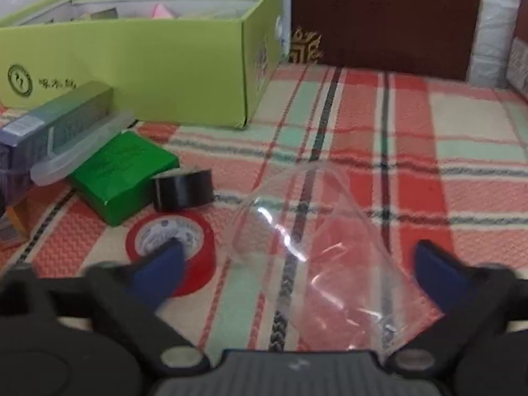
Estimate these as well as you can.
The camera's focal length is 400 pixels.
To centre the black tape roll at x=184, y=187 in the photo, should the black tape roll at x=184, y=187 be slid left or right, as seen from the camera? right
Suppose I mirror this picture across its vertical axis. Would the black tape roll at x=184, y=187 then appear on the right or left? right
